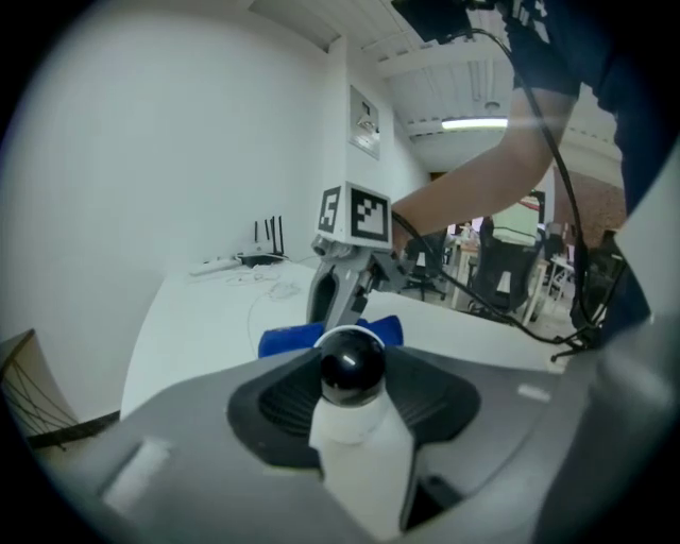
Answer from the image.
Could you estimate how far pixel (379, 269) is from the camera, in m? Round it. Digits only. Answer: 0.18
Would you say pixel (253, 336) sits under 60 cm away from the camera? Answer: Yes.
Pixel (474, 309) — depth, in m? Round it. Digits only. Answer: 1.37
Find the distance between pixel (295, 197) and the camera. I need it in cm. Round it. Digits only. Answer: 101
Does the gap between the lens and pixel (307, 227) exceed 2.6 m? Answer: No.
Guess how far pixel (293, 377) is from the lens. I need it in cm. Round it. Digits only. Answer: 6
